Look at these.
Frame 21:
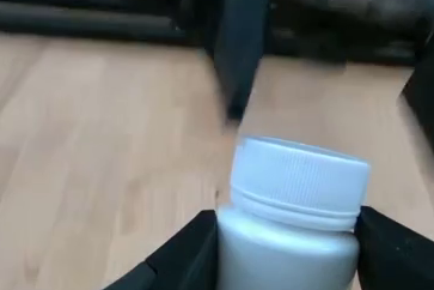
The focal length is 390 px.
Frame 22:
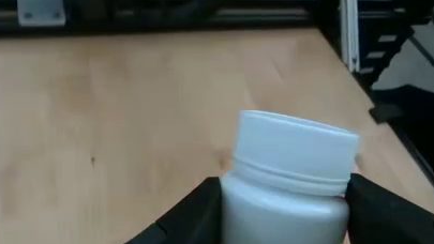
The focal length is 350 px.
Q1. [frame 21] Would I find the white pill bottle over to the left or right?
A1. Right

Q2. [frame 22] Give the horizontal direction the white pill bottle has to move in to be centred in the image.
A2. Left

